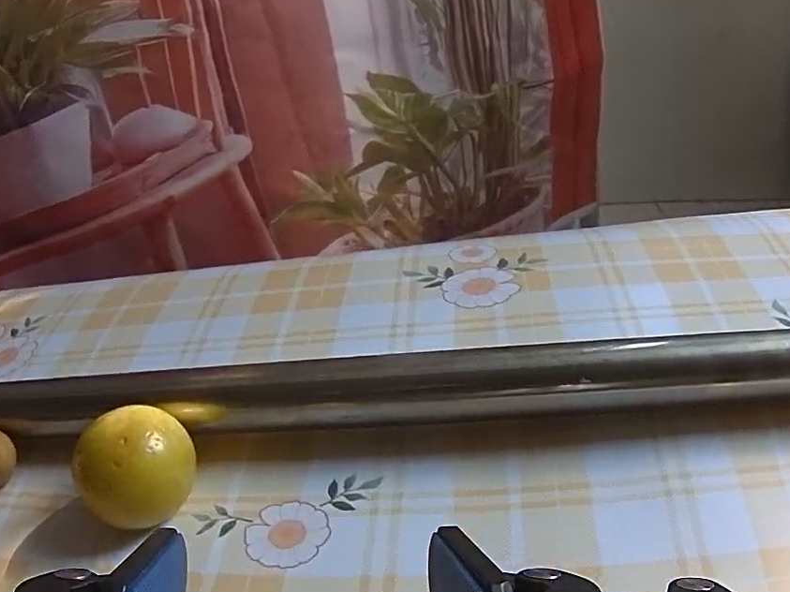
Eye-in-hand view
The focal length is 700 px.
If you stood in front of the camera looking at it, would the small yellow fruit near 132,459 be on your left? no
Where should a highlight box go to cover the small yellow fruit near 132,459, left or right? left
